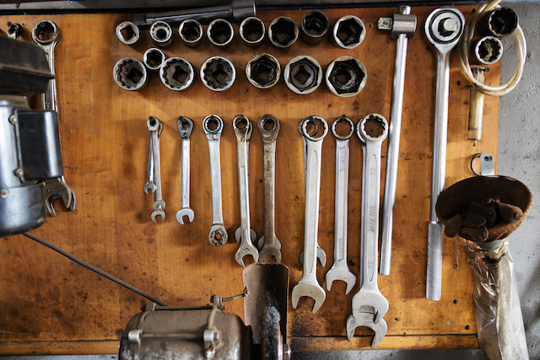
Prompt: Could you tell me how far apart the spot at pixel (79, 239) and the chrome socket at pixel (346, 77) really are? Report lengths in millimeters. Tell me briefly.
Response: Straight-line distance, the spot at pixel (79, 239) to the chrome socket at pixel (346, 77): 520 millimeters.

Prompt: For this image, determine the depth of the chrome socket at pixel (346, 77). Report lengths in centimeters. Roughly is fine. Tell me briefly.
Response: The distance from the camera to the chrome socket at pixel (346, 77) is 57 centimeters.

